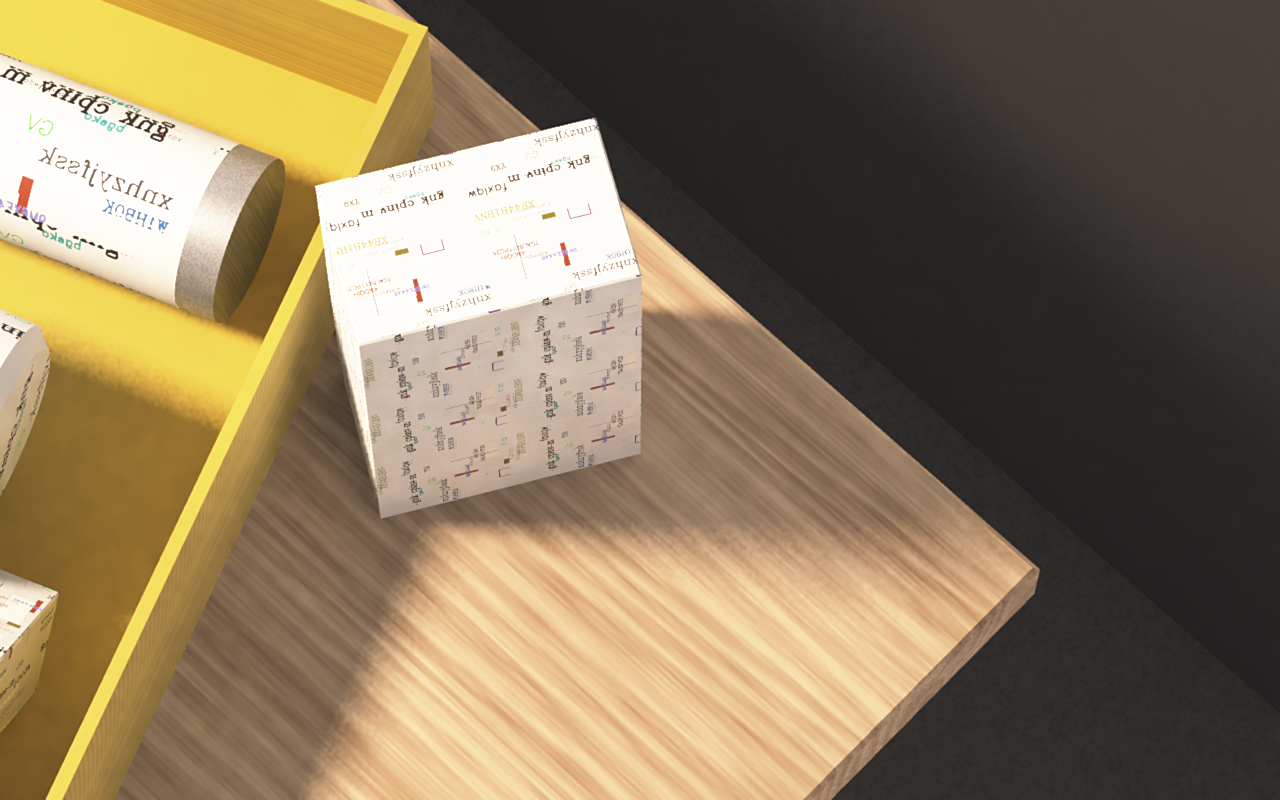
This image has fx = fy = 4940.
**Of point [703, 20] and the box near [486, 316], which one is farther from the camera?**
Point [703, 20] sits farther back.

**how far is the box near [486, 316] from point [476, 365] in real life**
0.04 m or so.

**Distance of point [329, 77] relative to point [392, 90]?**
About 0.08 m, straight-line.

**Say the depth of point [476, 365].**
1.67 m, roughly.

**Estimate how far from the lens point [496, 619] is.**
Maybe 1.77 m.

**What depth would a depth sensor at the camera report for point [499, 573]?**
Its depth is about 1.77 m.

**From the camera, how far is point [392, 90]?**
1.76 m.

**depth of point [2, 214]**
About 1.77 m from the camera.

